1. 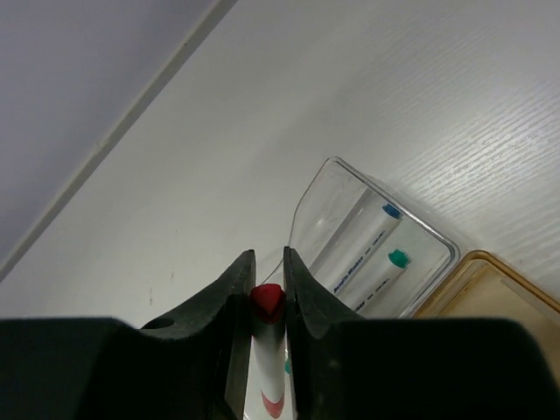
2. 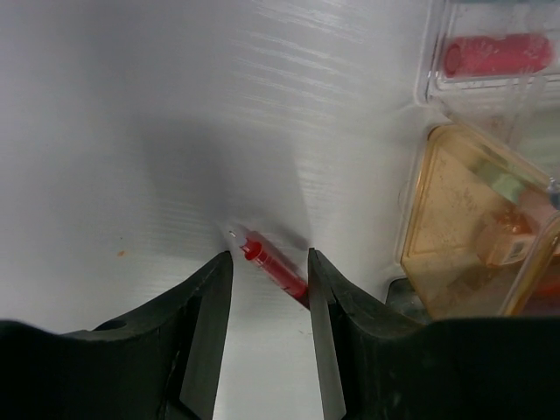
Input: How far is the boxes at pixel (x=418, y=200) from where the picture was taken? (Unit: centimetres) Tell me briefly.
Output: 14.9cm from the camera.
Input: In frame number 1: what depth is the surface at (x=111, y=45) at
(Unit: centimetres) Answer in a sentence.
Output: The camera is 34.6cm from the surface at (x=111, y=45).
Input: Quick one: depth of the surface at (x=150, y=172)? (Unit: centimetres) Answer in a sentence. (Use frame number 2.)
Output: It's about 12.2cm away.
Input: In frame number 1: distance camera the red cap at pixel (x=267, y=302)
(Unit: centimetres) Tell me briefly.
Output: About 11.1cm.
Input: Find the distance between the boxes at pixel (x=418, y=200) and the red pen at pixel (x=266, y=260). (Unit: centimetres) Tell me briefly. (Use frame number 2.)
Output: Straight line: 7.1cm.
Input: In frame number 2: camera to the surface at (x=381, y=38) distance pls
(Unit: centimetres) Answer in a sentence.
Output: It's about 11.0cm away.
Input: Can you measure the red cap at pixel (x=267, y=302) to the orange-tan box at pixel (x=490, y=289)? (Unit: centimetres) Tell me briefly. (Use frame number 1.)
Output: Just about 14.8cm.
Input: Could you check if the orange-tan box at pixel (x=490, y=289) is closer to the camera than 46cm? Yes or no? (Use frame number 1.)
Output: Yes
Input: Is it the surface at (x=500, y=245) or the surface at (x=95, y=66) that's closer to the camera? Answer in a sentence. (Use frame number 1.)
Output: That would be the surface at (x=500, y=245).
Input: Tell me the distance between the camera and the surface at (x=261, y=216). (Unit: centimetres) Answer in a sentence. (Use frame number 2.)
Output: The depth is 14.2cm.
